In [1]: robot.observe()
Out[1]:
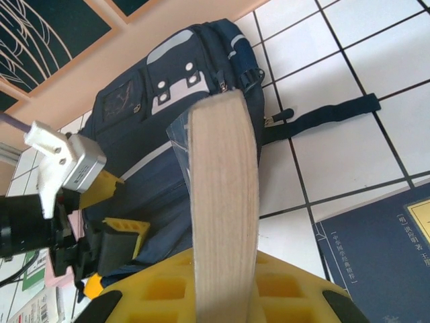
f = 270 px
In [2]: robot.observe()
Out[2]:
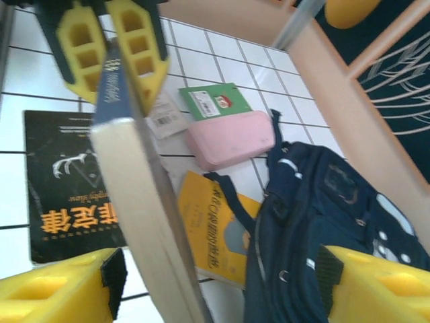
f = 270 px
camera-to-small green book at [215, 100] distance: 21.3 in.
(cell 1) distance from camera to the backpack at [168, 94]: 17.6 in.
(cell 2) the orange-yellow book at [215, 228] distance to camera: 15.2 in.
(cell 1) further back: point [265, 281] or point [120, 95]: Point [120, 95].
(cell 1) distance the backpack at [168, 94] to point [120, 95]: 5.0 in.
